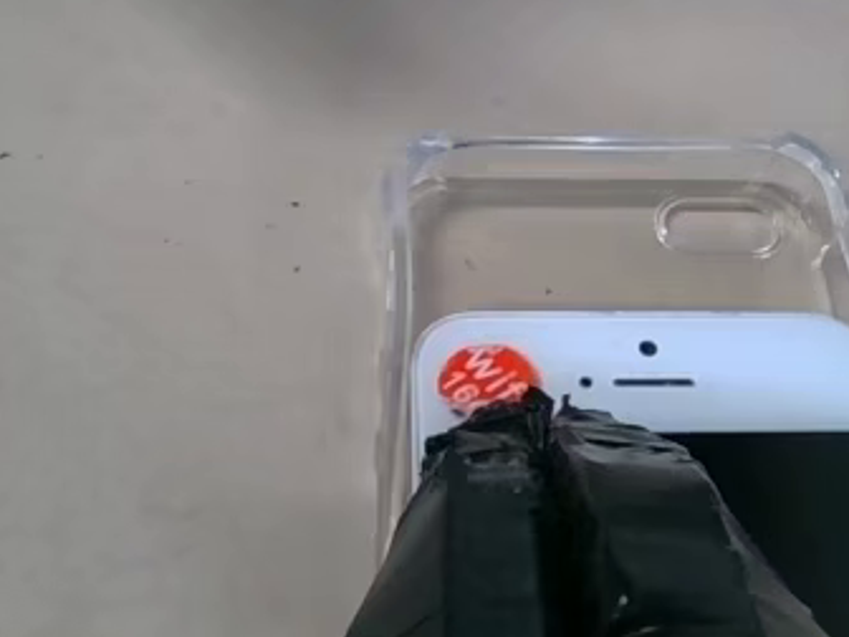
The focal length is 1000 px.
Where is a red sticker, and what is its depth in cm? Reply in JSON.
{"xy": [478, 377], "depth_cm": 11.4}
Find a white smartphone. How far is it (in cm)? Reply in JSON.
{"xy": [751, 388], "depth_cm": 11.7}
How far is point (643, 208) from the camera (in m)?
0.134
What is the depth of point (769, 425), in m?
0.116
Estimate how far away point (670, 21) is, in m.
0.147
